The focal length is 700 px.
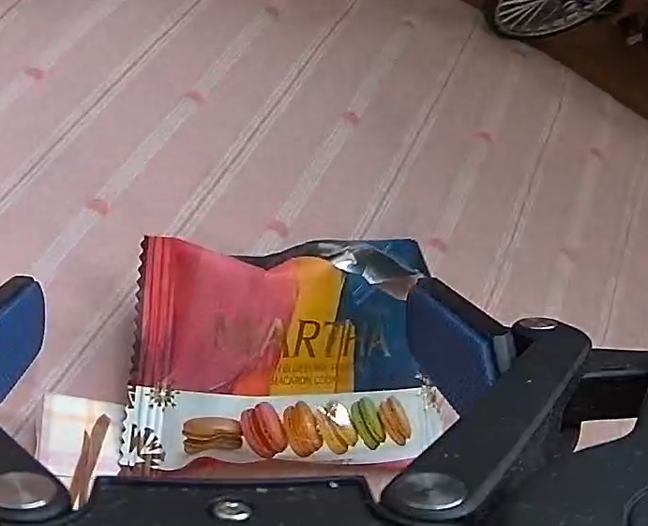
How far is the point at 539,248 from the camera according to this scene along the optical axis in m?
0.23

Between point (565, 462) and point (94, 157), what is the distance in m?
0.16

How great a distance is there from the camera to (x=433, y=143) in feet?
0.76

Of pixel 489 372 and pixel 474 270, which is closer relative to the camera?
pixel 489 372

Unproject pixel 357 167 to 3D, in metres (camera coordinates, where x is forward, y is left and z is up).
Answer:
(0.217, -0.011, 0.029)

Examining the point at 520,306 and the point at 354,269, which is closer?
the point at 354,269

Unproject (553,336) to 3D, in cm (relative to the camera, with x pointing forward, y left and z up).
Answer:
(10.1, -3.4, -1.2)

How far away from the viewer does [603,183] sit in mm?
248

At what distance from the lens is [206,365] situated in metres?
0.15

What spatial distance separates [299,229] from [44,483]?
14.4 centimetres

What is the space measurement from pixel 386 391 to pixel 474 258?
0.06 metres

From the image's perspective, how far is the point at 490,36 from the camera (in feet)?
0.86

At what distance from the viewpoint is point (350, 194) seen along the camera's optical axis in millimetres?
212

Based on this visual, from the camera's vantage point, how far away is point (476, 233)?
0.22 meters

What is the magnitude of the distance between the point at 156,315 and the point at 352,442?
0.183 ft

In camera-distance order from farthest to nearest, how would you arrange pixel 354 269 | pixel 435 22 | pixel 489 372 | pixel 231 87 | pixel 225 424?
pixel 435 22, pixel 231 87, pixel 354 269, pixel 225 424, pixel 489 372

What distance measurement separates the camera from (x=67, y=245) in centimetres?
17.8

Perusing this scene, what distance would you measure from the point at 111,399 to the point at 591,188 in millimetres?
180

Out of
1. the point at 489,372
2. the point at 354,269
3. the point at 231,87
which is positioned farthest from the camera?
the point at 231,87

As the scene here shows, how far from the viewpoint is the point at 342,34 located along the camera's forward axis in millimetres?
236

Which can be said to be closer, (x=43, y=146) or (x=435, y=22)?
(x=43, y=146)

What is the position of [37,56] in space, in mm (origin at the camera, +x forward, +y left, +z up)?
(194, 87, 61)

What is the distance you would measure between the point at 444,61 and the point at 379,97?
0.03 m
